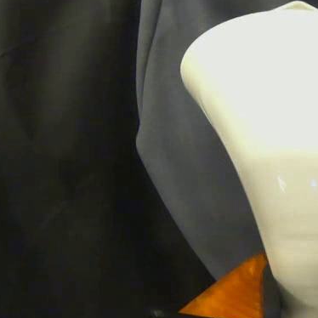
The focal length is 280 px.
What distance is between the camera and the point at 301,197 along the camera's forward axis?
0.090 meters

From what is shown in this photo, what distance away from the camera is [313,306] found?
0.089 m

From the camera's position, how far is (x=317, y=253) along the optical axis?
0.087 m

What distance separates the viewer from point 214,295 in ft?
0.316

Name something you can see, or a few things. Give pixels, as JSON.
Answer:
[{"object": "garment steamer", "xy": [294, 159]}]

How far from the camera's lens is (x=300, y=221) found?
0.298 ft
